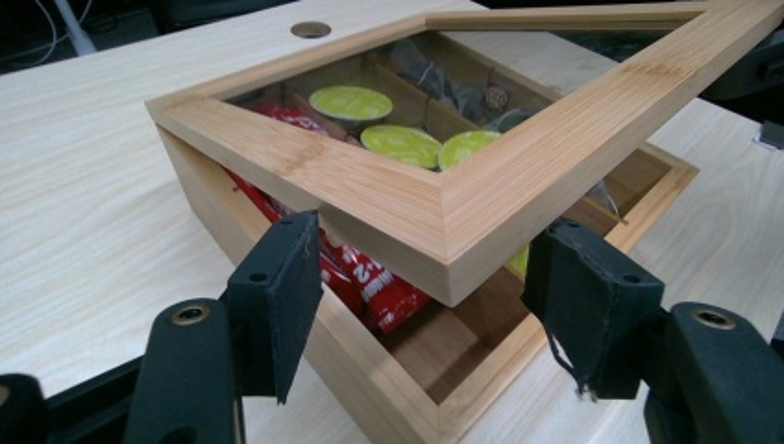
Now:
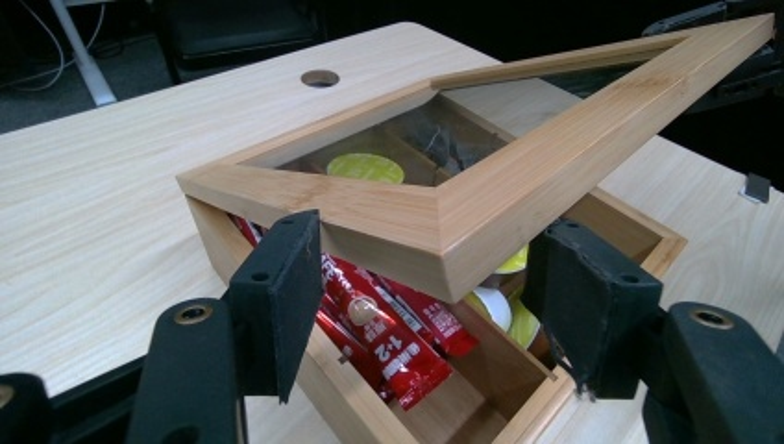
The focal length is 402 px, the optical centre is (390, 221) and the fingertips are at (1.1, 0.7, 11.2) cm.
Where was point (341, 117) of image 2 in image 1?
[325, 48]
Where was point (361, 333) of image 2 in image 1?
[339, 255]
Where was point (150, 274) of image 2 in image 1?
[126, 217]
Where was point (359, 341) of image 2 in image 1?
[337, 264]
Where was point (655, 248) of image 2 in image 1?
[664, 177]
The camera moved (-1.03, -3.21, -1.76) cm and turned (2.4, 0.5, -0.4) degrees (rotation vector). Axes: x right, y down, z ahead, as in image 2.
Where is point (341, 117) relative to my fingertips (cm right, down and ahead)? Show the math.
In image 1: (325, 48)
Lens distortion: small
With the camera's turn undone = (325, 48) rotated by (-2.4, -0.5, 0.4) degrees = (324, 67)
Shift in y = 67 − 117 = -50 px
Pixels from centre = 67 − 221 = -154 px
Depth = (focal length × move down − pixels from centre × move ahead) ÷ shift = (402 × (-3.21) − (-154) × (-1.76)) ÷ (-50) = (-1290.42 − 271.04) ÷ (-50) = -1561.46 ÷ (-50) = 31.2 cm
Right of the camera = (x − centre x) × depth ÷ focal length = (341 − 390) × 31.2 ÷ 402 = -3.8 cm
Down from the camera = (y − centre y) × depth ÷ focal length = (117 − 221) × 31.2 ÷ 402 = -8.1 cm
Offset = (right, down, depth) − fingertips = (-3.8, -8.1, 31.2) − (1.1, 0.7, 11.2) = (-4.9, -8.8, 20.0) cm
Between the fingers? no
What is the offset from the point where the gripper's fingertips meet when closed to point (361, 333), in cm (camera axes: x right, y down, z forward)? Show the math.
In image 1: (339, 255)
Lens distortion: small
With the camera's turn undone = (339, 255) rotated by (-2.4, -0.5, 0.4) degrees = (335, 272)
Shift in y = 272 − 333 = -61 px
Pixels from centre = 272 − 221 = 51 px
Depth = (focal length × move down − pixels from centre × move ahead) ÷ shift = (402 × (-3.21) − 51 × (-1.76)) ÷ (-61) = (-1290.42 − (-89.76)) ÷ (-61) = -1200.66 ÷ (-61) = 19.7 cm
Right of the camera = (x − centre x) × depth ÷ focal length = (361 − 390) × 19.7 ÷ 402 = -1.4 cm
Down from the camera = (y − centre y) × depth ÷ focal length = (333 − 221) × 19.7 ÷ 402 = 5.5 cm
Offset = (right, down, depth) − fingertips = (-1.4, 5.5, 19.7) − (1.1, 0.7, 11.2) = (-2.5, 4.8, 8.5) cm
Between the fingers? no
